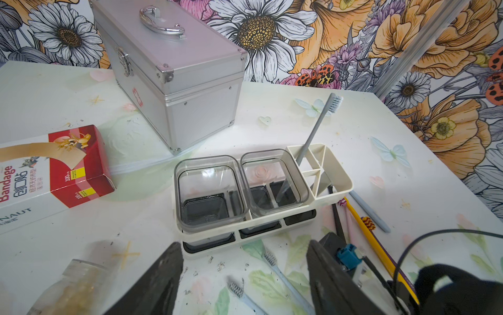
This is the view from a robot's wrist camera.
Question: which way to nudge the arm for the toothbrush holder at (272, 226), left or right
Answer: Right.

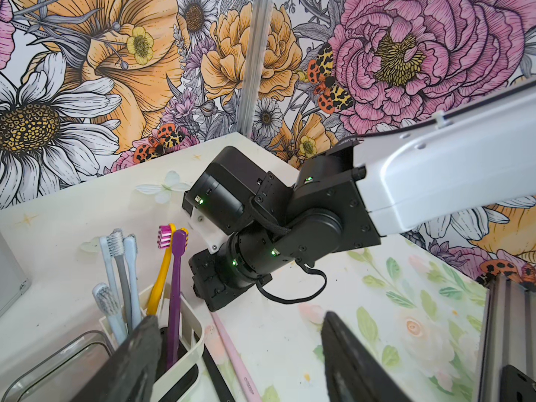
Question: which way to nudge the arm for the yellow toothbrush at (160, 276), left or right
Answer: Left.

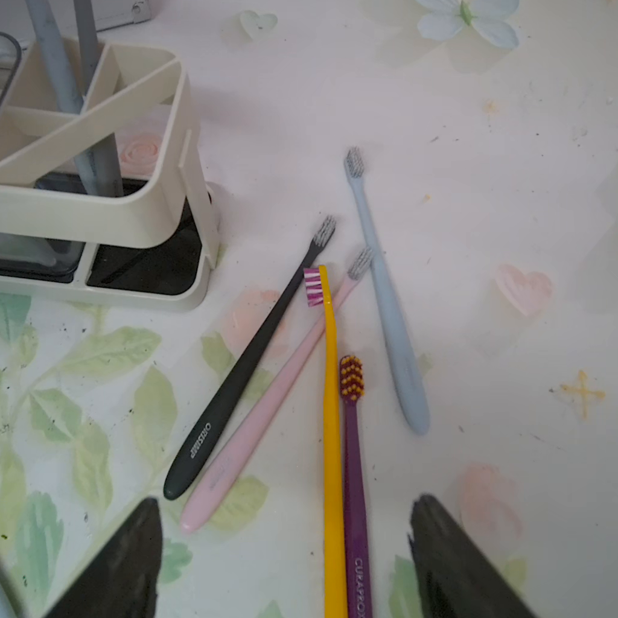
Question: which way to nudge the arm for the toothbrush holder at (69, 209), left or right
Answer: Left.

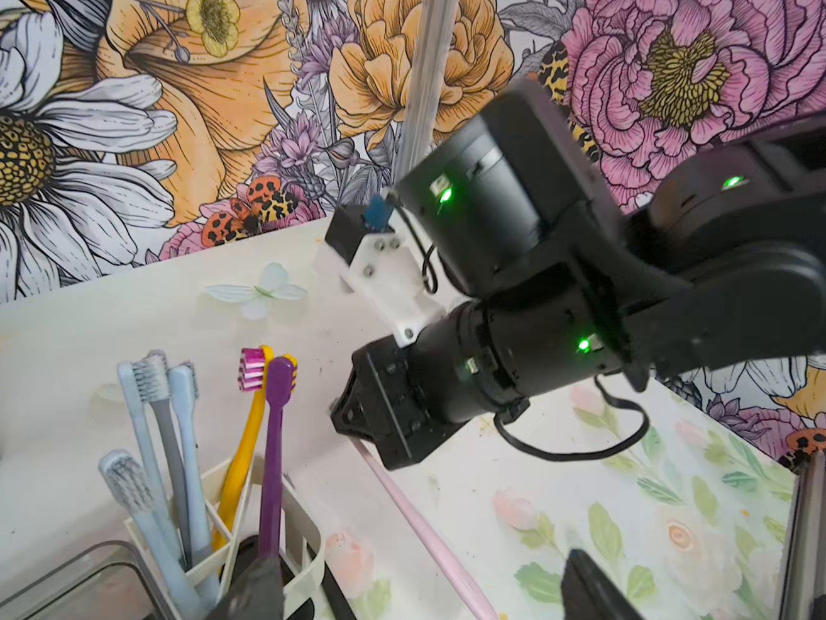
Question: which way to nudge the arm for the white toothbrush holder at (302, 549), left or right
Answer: Left.

